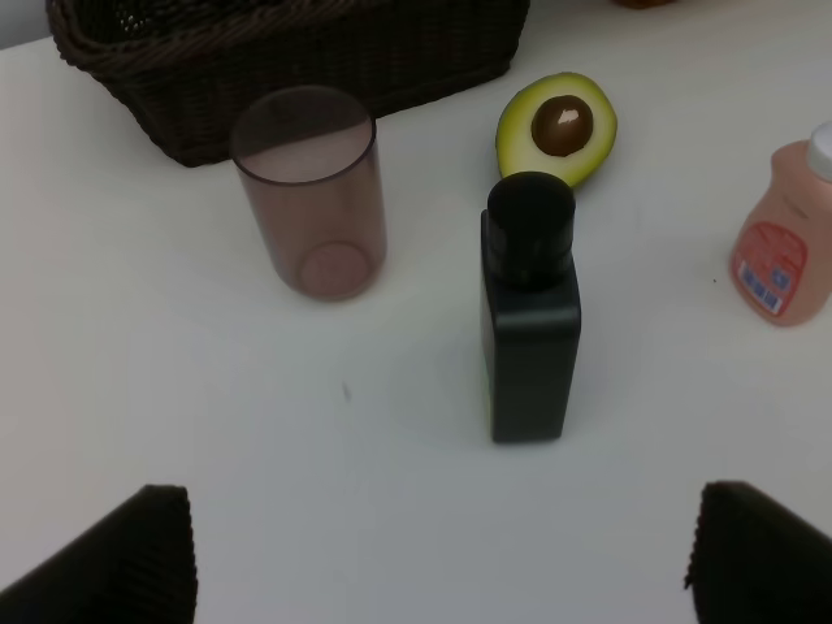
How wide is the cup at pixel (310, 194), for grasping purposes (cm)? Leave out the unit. 6
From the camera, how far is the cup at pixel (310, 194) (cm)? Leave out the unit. 35
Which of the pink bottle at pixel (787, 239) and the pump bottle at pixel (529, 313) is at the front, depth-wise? pump bottle
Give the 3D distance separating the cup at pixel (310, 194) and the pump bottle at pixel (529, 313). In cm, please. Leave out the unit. 12
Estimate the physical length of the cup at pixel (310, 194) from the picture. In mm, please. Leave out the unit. 111
